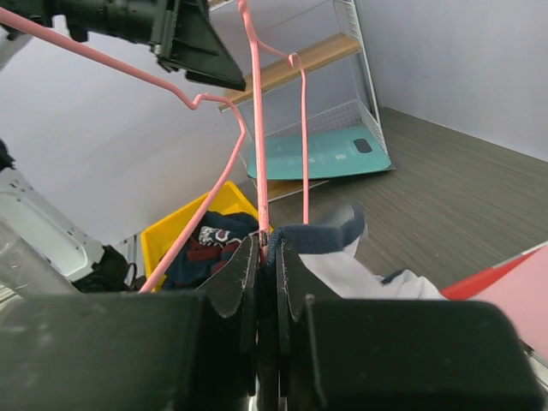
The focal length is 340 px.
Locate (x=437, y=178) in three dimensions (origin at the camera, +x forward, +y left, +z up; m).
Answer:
(0.632, -0.308, 0.050)

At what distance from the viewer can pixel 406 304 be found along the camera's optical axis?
34mm

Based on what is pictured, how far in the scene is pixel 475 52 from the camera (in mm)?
594

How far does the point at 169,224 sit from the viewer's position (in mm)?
791

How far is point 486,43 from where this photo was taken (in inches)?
22.30

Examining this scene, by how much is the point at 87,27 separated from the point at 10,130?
507 mm

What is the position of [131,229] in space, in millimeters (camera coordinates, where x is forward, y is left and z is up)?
(915, 394, -68)

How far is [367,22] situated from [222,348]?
953 mm

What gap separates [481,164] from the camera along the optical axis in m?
0.616

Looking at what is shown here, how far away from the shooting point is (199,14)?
35.3cm

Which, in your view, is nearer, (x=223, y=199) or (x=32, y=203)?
(x=32, y=203)

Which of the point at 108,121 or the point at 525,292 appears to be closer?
the point at 525,292

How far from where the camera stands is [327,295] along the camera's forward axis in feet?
0.273

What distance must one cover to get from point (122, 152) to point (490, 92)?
0.802 m

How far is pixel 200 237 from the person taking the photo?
628 mm

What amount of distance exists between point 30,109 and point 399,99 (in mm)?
877

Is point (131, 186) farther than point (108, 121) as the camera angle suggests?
Yes
